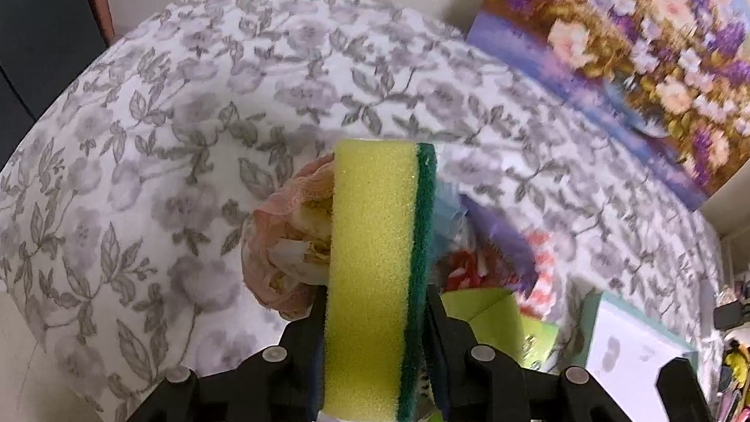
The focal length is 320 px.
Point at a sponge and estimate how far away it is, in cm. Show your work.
Location: (385, 182)
Edges: (329, 279), (425, 284)
Size in pixels = sqrt((425 - 329)^2 + (284 - 279)^2) = 96 px
Physical size ≈ 2.7 cm
Depth = focal length * physical size / size in pixels = 320 * 2.7 / 96 = 9.0 cm
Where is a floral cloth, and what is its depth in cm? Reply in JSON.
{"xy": [113, 217], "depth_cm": 24.3}
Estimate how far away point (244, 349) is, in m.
0.224
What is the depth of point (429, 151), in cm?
8.8
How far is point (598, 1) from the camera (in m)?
0.301
